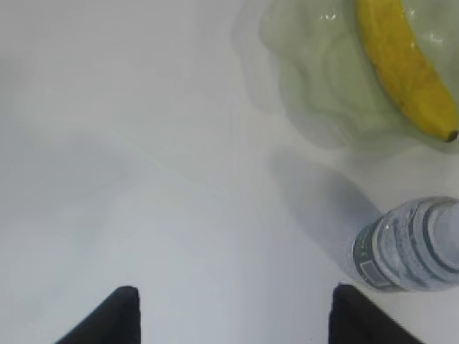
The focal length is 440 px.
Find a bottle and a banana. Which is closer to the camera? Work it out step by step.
Bottle: pixel (430, 244), depth ≈ 24.7 cm
Banana: pixel (409, 78), depth ≈ 37.5 cm
Compare the depths: 24.7 < 37.5
Answer: bottle
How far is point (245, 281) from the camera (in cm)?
37.7
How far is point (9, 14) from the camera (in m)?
0.438
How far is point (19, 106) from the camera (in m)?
0.417
